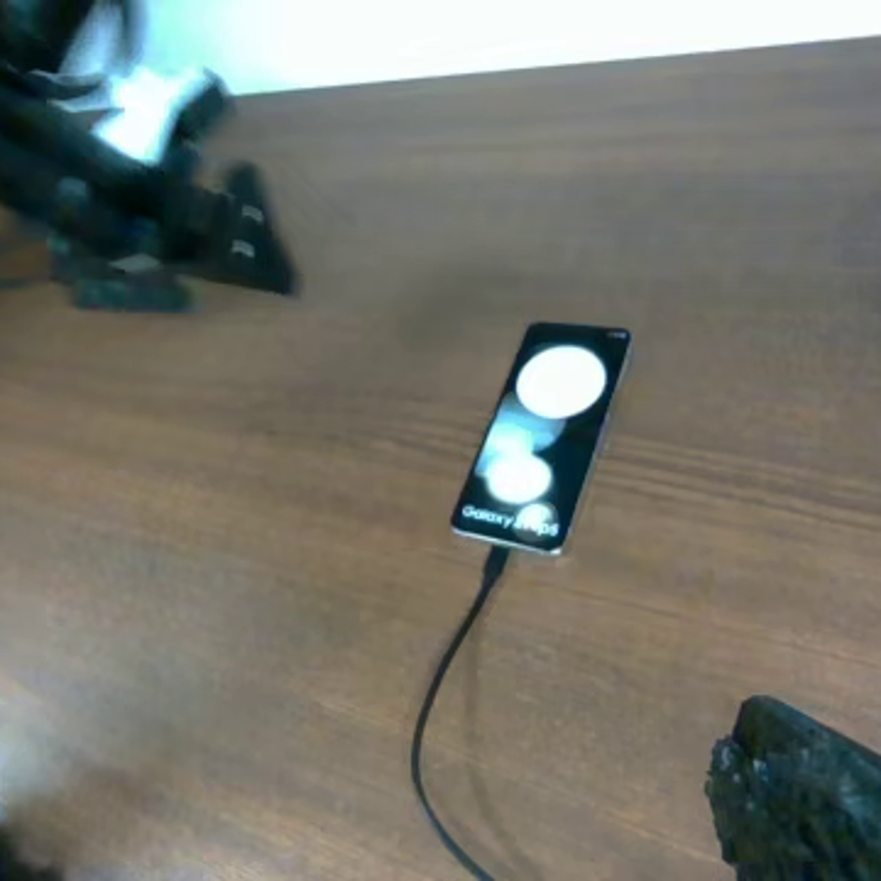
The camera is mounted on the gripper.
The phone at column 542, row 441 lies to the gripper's right.
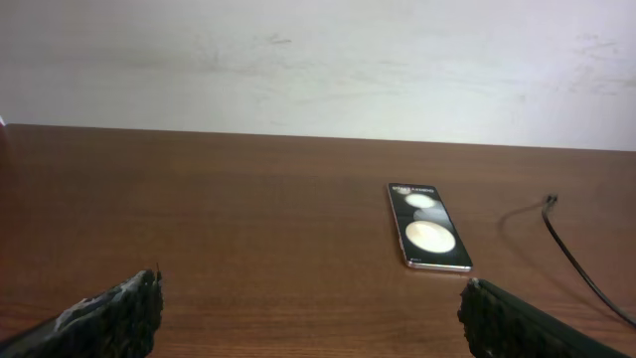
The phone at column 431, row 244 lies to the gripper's right.
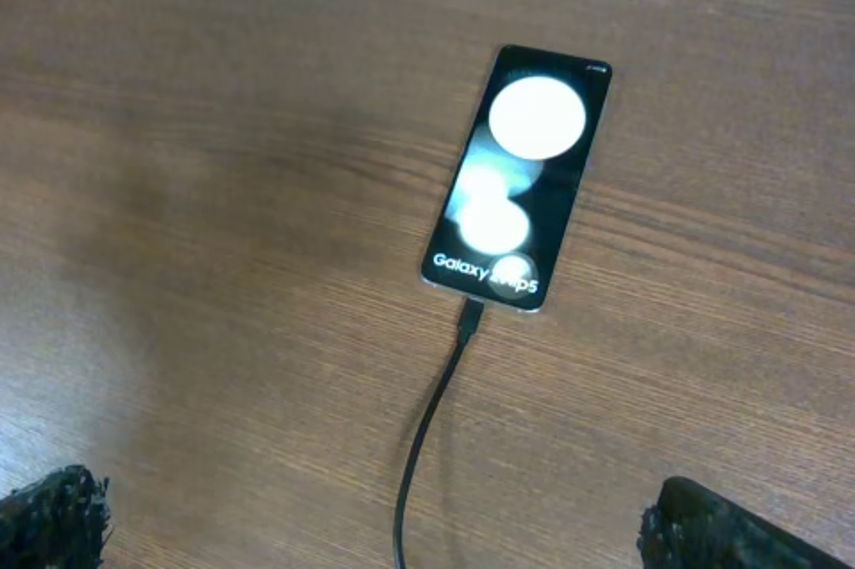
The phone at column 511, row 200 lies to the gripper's right.
